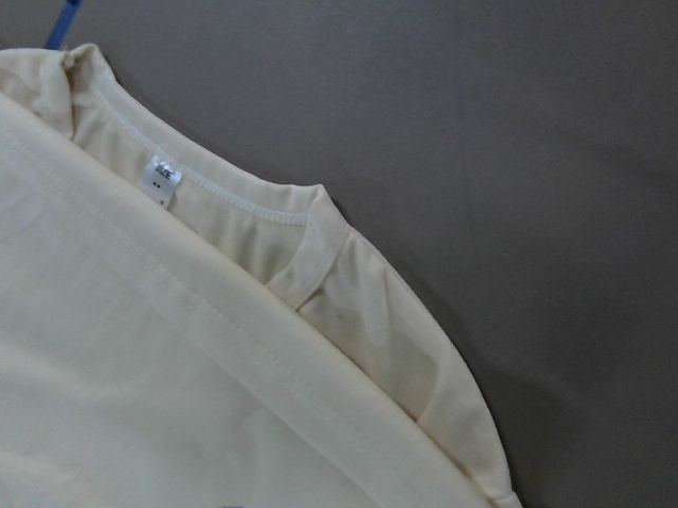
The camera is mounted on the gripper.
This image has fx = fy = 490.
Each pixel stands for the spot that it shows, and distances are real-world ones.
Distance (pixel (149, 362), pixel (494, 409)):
15.0 centimetres
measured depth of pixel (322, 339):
19.2 centimetres
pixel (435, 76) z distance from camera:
18.5 centimetres
